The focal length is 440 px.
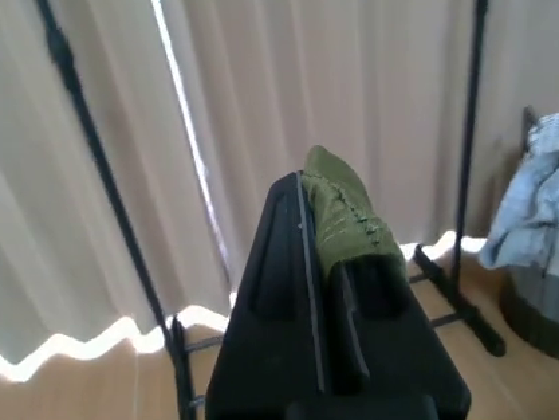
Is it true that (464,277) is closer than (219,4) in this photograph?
No

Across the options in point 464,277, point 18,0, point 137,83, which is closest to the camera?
point 18,0

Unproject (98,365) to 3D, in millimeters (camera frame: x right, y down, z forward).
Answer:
(-492, 423, 1168)

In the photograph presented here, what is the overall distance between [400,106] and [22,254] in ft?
3.302

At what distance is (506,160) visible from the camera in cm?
120.3

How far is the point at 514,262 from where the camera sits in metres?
0.787

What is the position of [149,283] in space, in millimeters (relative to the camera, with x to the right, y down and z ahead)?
(-289, 164, 958)

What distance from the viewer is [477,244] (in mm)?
1322

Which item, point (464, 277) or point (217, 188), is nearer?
point (217, 188)

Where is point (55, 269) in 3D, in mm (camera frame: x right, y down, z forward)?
(-572, 151, 1096)

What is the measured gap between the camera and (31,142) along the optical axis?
36.34 inches

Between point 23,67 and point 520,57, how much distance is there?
112.1cm

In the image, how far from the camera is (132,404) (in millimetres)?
1065

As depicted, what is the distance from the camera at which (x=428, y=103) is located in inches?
42.67

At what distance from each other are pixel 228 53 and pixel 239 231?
0.452 m

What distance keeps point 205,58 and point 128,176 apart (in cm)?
32.3

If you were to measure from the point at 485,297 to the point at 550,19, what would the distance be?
71.6 centimetres

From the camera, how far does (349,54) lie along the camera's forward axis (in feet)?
3.170

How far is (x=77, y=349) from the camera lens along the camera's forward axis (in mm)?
1218

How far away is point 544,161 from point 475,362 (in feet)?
1.757

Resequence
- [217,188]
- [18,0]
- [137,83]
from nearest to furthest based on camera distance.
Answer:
[18,0], [137,83], [217,188]

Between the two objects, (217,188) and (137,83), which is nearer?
(137,83)

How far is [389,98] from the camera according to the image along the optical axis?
106.0 centimetres
